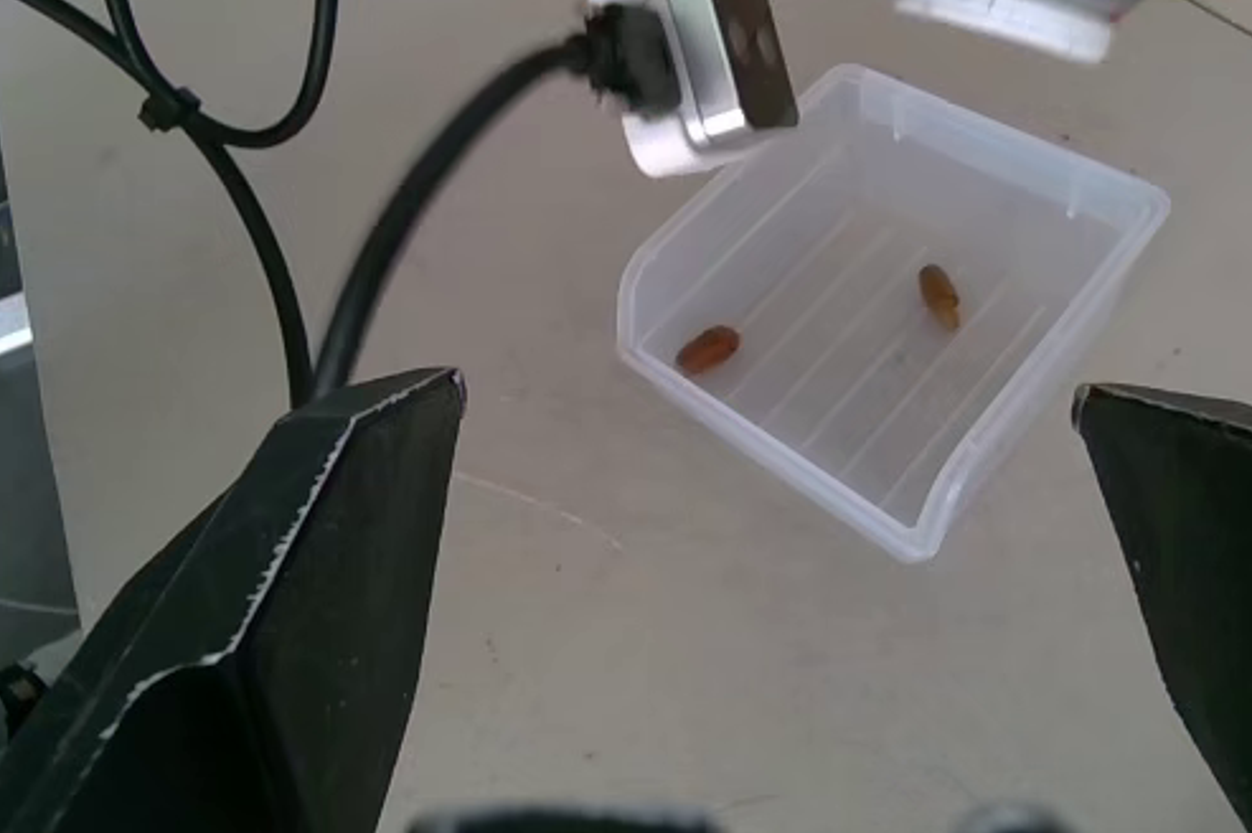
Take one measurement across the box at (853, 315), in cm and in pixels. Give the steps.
Real size ≈ 11.9 cm
Endpoints: (754, 461), (988, 119)
Size in pixels = √((988 − 754)² + (461 − 119)²) = 414 px
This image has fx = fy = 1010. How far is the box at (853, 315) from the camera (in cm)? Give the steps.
Depth = focal length × real size ÷ size in pixels = 1010 × 11.9 ÷ 414 = 29.0 cm
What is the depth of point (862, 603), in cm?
24.6
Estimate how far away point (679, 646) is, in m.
0.247
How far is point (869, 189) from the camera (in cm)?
32.0
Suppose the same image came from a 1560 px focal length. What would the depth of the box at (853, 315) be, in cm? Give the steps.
Depth = focal length × real size ÷ size in pixels = 1560 × 11.9 ÷ 414 = 44.8 cm
